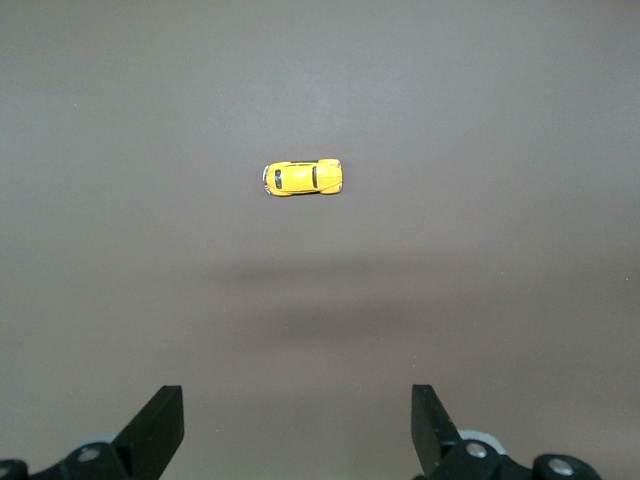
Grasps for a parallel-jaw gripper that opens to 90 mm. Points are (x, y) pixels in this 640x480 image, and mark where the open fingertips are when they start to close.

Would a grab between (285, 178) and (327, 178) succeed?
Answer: No

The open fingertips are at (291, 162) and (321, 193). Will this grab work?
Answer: No

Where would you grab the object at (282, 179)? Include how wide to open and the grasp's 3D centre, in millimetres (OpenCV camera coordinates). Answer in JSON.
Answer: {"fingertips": [[302, 154], [304, 200]], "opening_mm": 63, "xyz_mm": [-28, -93, 545]}

